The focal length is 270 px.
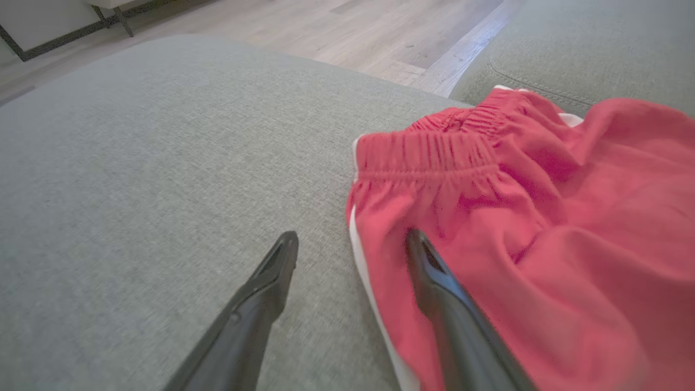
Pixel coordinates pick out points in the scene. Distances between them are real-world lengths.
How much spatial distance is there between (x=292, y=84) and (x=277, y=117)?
0.055 meters

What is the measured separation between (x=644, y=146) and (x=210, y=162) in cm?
26.3

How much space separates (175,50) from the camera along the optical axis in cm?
31.0

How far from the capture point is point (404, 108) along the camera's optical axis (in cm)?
20.7

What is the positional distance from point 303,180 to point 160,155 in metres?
0.106

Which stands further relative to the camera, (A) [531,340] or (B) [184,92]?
(B) [184,92]

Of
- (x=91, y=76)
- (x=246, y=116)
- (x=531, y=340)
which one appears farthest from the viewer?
(x=91, y=76)

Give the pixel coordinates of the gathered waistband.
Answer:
[428, 152]

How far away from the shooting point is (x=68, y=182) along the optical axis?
0.173 m

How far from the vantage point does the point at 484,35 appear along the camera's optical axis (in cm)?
113.1

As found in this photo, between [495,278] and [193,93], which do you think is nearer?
[495,278]

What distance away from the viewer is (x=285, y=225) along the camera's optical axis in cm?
13.9

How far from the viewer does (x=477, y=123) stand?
0.142 metres

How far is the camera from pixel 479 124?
14.1 centimetres

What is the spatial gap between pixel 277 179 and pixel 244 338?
108mm

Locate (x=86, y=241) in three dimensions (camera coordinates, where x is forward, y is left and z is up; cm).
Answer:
(14.2, 14.2, -1.3)

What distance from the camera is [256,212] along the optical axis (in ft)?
0.475

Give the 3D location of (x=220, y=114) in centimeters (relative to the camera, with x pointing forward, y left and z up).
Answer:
(20.7, 9.9, 8.0)
